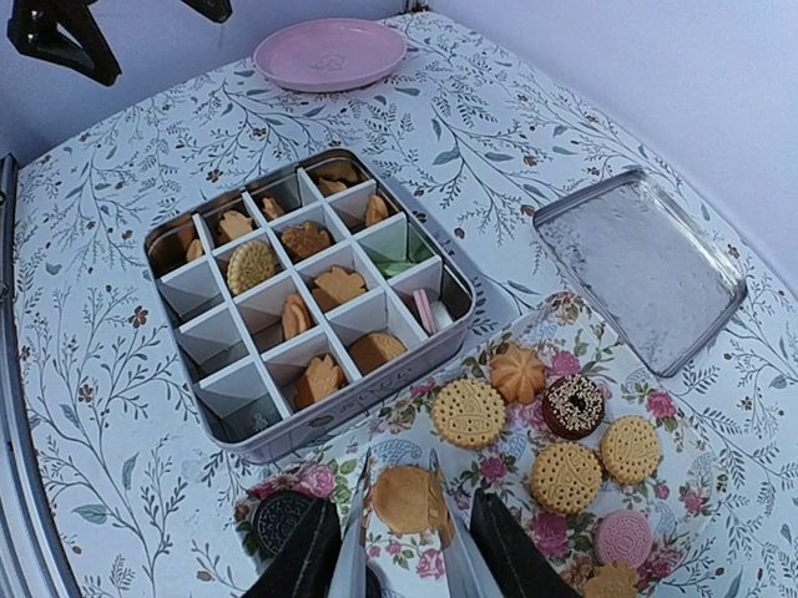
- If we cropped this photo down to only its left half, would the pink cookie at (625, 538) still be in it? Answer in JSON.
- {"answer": "no"}
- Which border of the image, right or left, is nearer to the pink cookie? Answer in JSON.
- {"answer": "right"}
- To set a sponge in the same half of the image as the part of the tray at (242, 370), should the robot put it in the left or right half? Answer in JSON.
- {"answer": "left"}
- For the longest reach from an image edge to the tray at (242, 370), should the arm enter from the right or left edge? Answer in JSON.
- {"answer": "right"}
